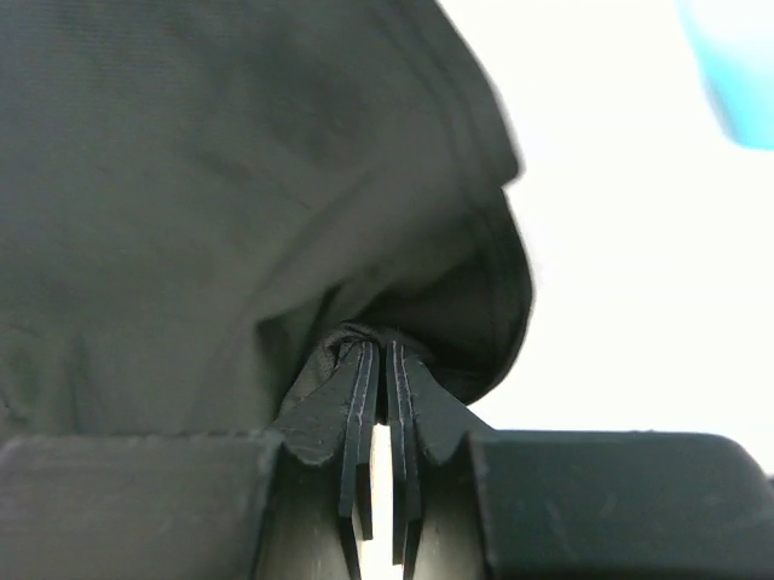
**Should the hand be moved left or right to match up with the black cloth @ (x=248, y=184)?**
left

**How far past the fingertips, in the pointing direction, is the black cloth? (in cm) Roughly is fine.**
4 centimetres

